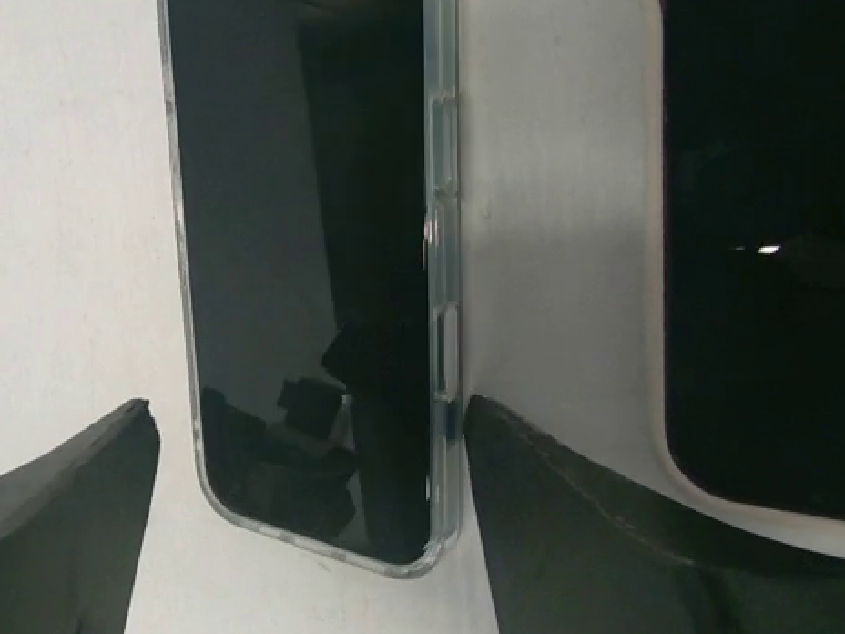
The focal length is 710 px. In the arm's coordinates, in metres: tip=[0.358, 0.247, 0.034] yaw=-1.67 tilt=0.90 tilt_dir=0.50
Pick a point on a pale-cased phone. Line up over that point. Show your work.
Pale-cased phone: at (782, 197)
Spot straight below the gripper: (350, 400)
Offset right in the image ≈ 0.079 m
Offset up in the image ≈ 0.044 m
Image right, in the arm's axes = (cos(yaw), sin(yaw)) = (cos(-1.67), sin(-1.67)) = (-0.099, -0.995)
Image up, in the arm's axes = (-sin(yaw), cos(yaw)) = (0.995, -0.099)
Move = offset right * image right + offset up * image up = 0.079 * (-0.099, -0.995) + 0.044 * (0.995, -0.099) = (0.036, -0.083) m
Target = tip + move = (0.358, 0.247) + (0.036, -0.083) = (0.394, 0.164) m
Distance to move = sqrt(0.036^2 + (-0.083)^2) = 0.090 m
Lined up before moving (within 0.02 m)? 0.090 >= 0.02, so no
